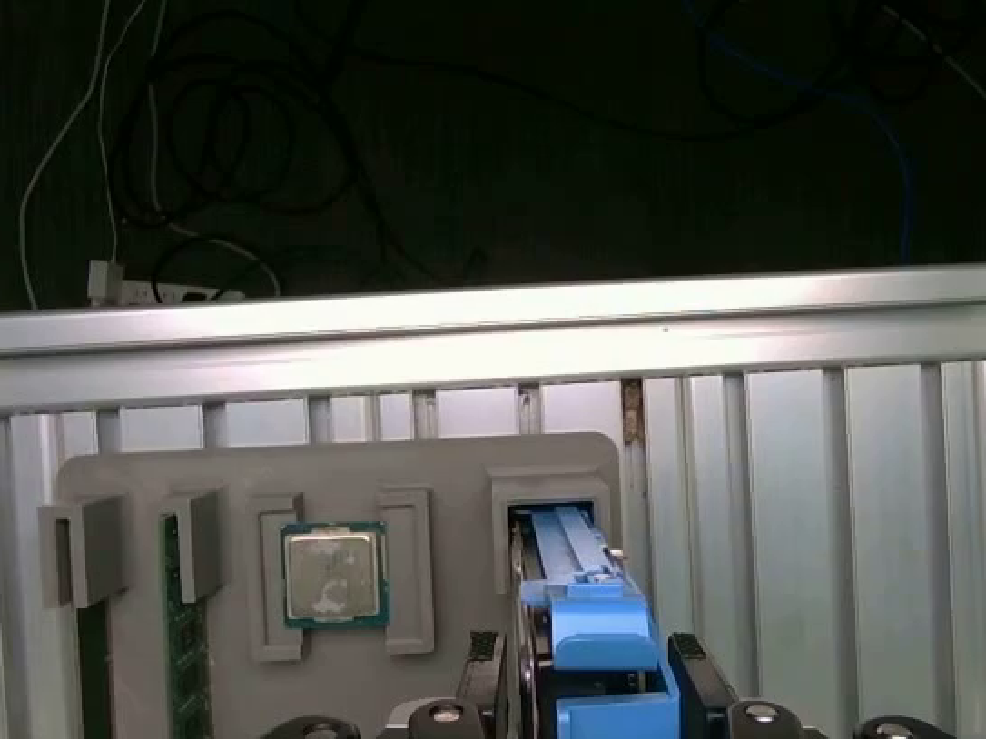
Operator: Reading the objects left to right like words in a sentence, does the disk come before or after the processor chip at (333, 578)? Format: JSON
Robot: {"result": "after"}
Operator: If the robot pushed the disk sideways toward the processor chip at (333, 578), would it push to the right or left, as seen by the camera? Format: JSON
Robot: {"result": "left"}
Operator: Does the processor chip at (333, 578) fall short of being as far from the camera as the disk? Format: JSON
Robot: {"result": "no"}
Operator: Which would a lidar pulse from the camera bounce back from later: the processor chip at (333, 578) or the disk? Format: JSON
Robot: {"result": "the processor chip"}
